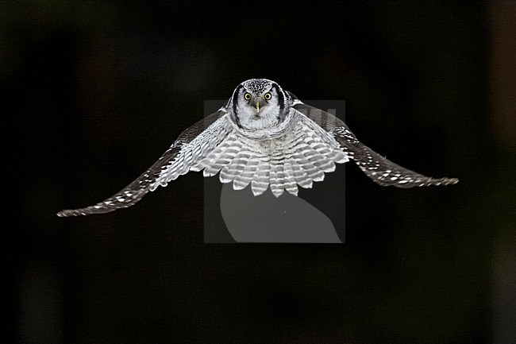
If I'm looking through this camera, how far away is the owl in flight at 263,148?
Roughly 44.7 inches.
